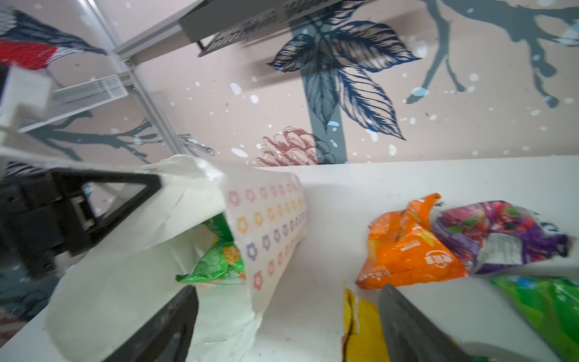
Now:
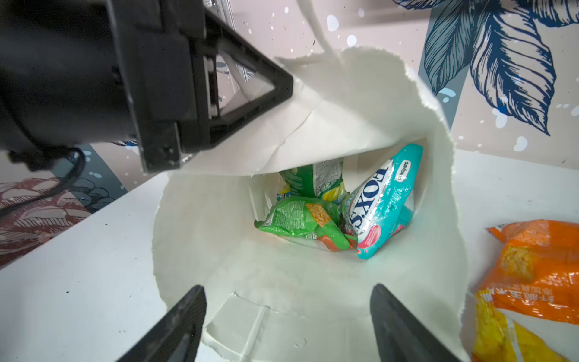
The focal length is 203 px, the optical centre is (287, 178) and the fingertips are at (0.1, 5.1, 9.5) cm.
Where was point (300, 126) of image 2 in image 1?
[179, 200]
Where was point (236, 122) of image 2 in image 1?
[113, 222]
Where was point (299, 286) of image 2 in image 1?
[214, 320]
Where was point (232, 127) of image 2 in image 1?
[110, 226]
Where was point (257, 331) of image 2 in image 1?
out of view
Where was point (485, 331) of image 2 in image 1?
[344, 313]
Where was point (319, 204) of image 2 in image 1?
[232, 246]
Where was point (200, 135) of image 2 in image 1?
[79, 243]
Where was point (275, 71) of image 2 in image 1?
[141, 177]
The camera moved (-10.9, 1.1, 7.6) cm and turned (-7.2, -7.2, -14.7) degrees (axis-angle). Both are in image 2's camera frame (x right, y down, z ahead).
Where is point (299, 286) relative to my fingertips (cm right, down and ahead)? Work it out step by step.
Match in image 1: (214, 320)
Lens distortion: small
Without the rotation = (214, 320) rotated by (7.2, 7.2, 14.7) degrees = (219, 263)
Parallax in x = 219 - 299 = -80 px
Pixels from centre = 219 - 287 = -68 px
Depth = (focal length × move right - pixels from centre × move ahead) / parallax = (203 × (-10.9) - (-68) × 7.6) / (-80) = (-2212.7 - (-516.8)) / (-80) = -1695.9 / (-80) = 21.2 cm
Right of the camera ≈ 1.3 cm
Down from the camera ≈ 10.5 cm
Offset = (right, down, depth) - fingertips = (1.3, 10.5, 21.2) - (0.1, 5.1, 9.5) = (1.2, 5.4, 11.7) cm
Between the fingers? no
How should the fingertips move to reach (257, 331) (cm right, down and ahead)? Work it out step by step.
Match in image 1: out of view, so can't triangulate
Depth ≈ 15.4 cm
Right of the camera ≈ -2.3 cm
Down from the camera ≈ 10.8 cm
Offset = (right, down, depth) - fingertips = (-2.3, 10.8, 15.4) - (0.1, 5.1, 9.5) = (-2.4, 5.7, 5.9) cm
Between the fingers? no
